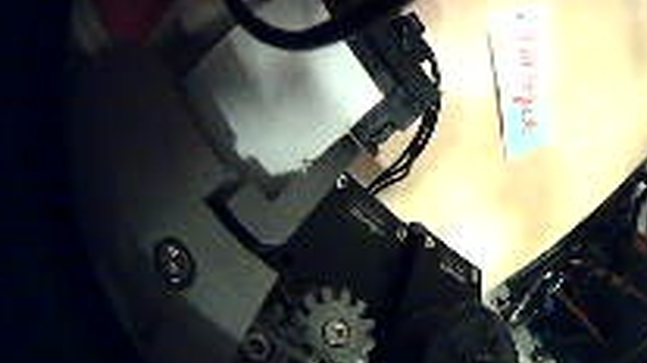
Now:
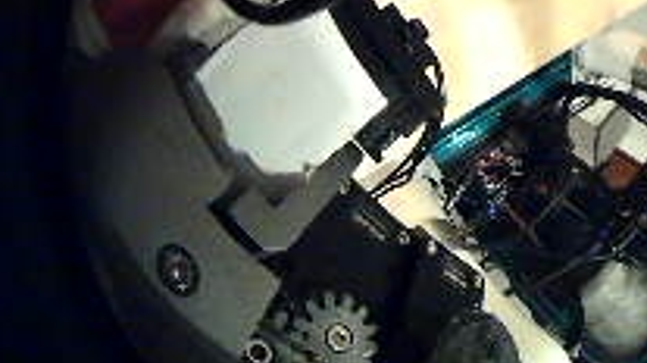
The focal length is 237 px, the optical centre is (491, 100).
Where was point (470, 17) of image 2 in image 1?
[574, 141]
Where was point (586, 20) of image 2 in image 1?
out of view
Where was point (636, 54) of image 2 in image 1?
out of view
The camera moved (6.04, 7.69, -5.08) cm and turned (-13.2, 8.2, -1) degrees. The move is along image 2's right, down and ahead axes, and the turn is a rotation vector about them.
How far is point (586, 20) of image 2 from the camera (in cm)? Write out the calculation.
Match in image 1: out of view, so can't triangulate
Depth by eye: about 36.2 cm
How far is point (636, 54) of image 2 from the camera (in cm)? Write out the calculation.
Match in image 1: out of view, so can't triangulate
Depth by eye: about 36.7 cm
